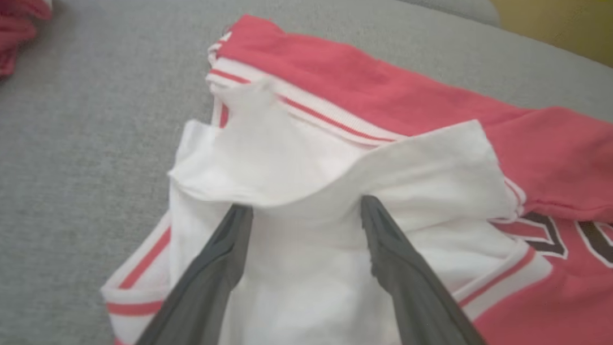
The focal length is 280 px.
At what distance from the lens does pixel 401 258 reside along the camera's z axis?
0.251 feet

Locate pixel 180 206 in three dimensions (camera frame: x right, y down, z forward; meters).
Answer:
(-0.049, 0.013, 0.106)

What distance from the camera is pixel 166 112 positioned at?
13.6 cm

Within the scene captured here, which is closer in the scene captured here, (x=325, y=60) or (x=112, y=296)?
(x=112, y=296)

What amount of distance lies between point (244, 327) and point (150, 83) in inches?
5.09

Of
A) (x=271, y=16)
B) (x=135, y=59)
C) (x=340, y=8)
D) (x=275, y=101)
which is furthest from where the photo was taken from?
(x=340, y=8)

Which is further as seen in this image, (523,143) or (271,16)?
(271,16)

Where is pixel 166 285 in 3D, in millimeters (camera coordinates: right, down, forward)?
(-49, 40, 95)

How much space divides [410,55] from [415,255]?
0.189 m

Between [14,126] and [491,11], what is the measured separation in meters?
0.716

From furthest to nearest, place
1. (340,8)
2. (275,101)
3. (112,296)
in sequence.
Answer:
(340,8)
(275,101)
(112,296)

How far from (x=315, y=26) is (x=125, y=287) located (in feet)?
0.695

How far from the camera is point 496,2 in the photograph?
619mm

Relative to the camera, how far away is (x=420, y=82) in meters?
0.162

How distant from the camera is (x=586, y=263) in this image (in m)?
0.132

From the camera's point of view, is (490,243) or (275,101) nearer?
(490,243)

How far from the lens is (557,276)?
10.4cm

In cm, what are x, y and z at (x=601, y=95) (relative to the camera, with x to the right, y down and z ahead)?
(29.1, -7.6, 26.1)

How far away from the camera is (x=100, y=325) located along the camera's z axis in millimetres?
86

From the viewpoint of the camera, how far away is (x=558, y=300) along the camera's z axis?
0.343 ft

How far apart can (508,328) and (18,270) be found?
6.93 inches

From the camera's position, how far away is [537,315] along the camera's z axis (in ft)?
0.330

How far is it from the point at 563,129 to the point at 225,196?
186 mm
